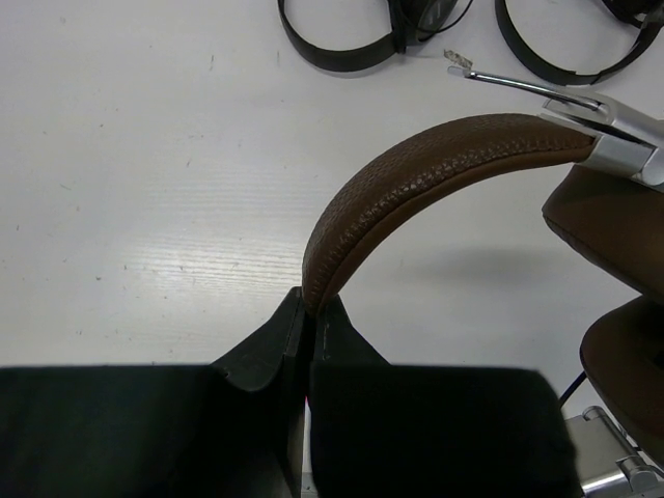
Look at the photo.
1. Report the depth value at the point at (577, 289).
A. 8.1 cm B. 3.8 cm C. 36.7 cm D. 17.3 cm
C.
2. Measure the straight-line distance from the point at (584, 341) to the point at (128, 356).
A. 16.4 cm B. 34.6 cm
B.
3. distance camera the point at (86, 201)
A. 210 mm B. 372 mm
B.
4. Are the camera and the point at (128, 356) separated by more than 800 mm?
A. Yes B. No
B.
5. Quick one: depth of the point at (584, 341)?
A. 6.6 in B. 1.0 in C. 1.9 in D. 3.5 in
A.
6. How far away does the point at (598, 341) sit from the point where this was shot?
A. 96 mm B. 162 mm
B.
